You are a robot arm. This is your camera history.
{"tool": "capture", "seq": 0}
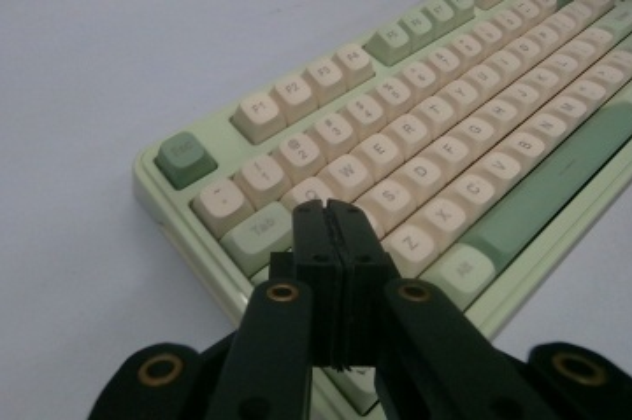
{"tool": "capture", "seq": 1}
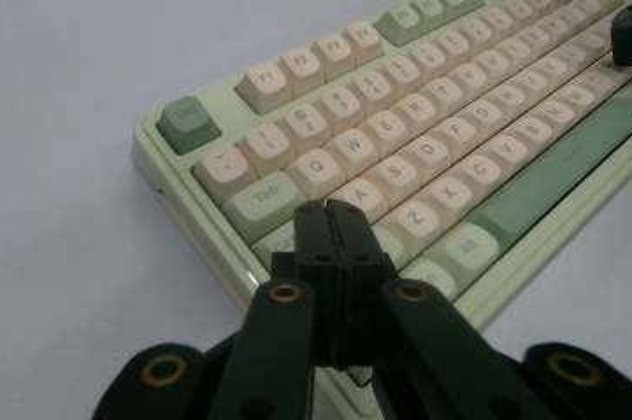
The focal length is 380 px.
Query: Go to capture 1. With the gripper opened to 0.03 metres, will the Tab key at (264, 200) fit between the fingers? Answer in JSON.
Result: {"estimate": true}
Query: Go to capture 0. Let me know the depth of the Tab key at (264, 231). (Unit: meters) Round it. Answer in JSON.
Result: {"estimate_m": 0.14}
